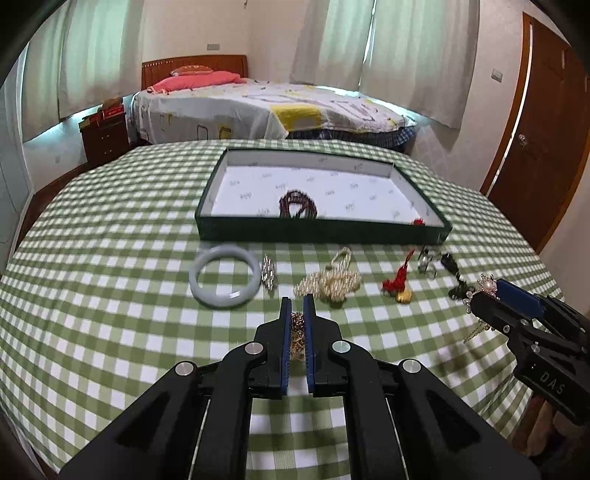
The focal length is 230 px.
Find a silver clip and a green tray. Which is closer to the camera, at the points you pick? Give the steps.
Silver clip: pixel (268, 275), depth ~ 20.8 cm
Green tray: pixel (321, 233), depth ~ 24.5 cm
Comparison: 20.8 < 24.5
Closer to the camera: silver clip
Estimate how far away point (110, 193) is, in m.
0.290
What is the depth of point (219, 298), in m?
0.180
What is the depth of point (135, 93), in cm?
134.9
